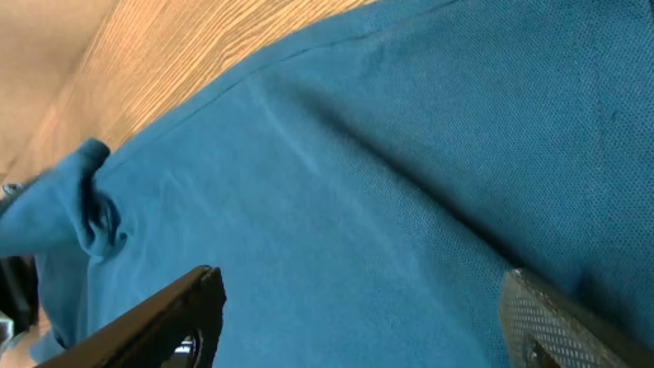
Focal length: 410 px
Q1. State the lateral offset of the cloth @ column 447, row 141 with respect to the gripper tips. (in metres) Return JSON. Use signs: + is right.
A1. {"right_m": 0.036}

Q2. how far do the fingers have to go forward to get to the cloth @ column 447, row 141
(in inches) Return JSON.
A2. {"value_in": 3.3}

